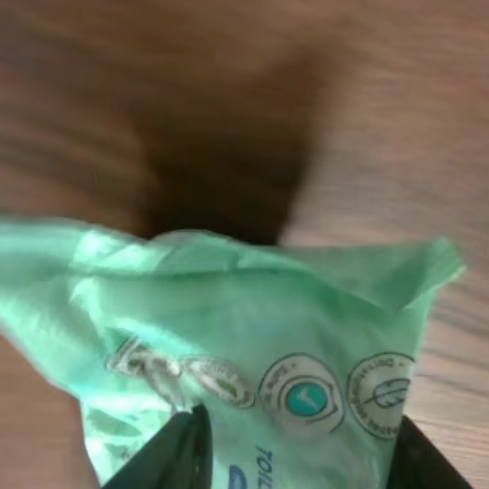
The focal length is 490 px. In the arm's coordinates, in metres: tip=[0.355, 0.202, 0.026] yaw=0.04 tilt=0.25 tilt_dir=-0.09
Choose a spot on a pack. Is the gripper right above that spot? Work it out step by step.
Pack: at (255, 339)
Going straight down, the gripper lands at: (281, 441)
Offset right in the picture ≈ -0.002 m
Offset up in the picture ≈ 0.018 m
Picture right, in the arm's axes = (cos(yaw), sin(yaw)) = (cos(0.04), sin(0.04)) = (0.999, 0.040)
Picture up, in the arm's axes = (-sin(yaw), cos(yaw)) = (-0.040, 0.999)
Move = offset right · picture right + offset up · picture up = -0.002 · (0.999, 0.040) + 0.018 · (-0.040, 0.999) = (-0.003, 0.018) m
New position = tip + move = (0.355, 0.202) + (-0.003, 0.018) = (0.352, 0.220) m
Distance to move = √((-0.003)² + 0.018²) = 0.018 m
Lined up (within 0.02 m)? 0.018 < 0.02, so yes
